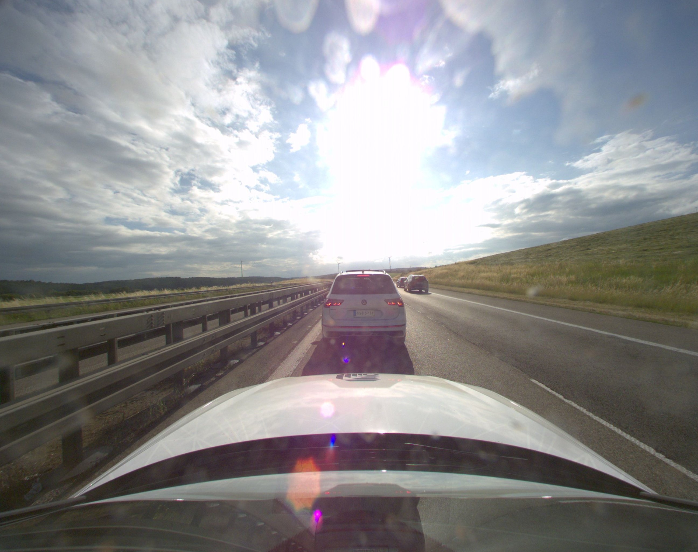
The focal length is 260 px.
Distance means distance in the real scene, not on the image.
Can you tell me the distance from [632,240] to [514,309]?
160 feet

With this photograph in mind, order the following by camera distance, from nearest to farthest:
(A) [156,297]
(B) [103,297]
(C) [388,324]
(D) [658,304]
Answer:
(C) [388,324]
(D) [658,304]
(B) [103,297]
(A) [156,297]

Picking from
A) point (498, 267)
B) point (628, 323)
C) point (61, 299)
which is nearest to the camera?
point (628, 323)

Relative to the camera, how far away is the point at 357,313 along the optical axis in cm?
517

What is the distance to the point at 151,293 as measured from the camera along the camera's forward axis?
20.6 m

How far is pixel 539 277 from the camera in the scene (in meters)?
29.0

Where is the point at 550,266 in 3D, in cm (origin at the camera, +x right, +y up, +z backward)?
(2606, 105, -3464)

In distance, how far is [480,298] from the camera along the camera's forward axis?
17413 mm

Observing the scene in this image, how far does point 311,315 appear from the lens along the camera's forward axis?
1050 centimetres

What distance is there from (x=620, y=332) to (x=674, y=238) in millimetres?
43768

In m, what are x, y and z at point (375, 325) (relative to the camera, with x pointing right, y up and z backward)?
(0.42, -0.98, -5.05)

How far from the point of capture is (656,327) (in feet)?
24.2

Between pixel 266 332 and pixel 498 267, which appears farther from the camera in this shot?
pixel 498 267

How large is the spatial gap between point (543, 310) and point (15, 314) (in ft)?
79.5

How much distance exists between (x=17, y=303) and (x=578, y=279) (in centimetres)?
3940

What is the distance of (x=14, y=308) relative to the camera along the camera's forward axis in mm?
12325

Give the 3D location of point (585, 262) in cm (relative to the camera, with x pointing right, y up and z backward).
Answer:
(2999, 157, -3390)

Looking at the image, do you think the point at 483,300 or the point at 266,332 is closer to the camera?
the point at 266,332

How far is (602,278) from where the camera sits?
21.5 metres

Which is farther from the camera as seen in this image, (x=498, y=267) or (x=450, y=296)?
(x=498, y=267)

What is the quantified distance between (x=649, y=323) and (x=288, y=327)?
11.1 meters

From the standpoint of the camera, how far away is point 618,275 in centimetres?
2069

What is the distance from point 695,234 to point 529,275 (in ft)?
78.2
